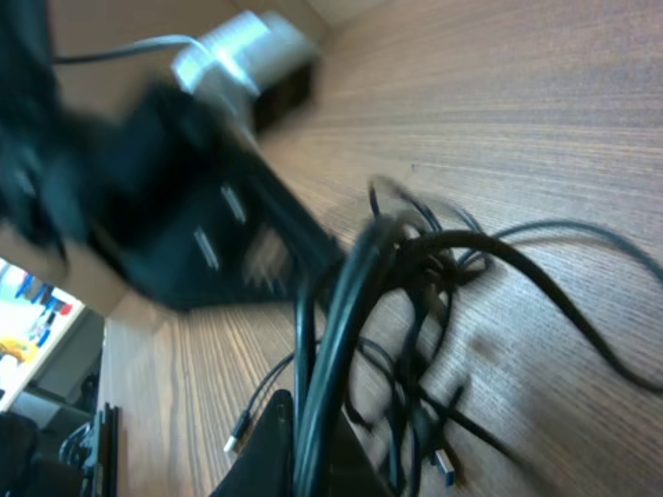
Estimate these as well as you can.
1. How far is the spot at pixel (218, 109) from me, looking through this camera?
approx. 159 mm
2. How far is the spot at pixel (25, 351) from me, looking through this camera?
approx. 1880 mm
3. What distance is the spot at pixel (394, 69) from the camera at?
approx. 563 mm
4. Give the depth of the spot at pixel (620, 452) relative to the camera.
approx. 182 mm
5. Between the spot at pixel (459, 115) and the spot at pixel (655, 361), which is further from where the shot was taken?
the spot at pixel (459, 115)
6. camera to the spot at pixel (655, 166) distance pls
approx. 241 mm
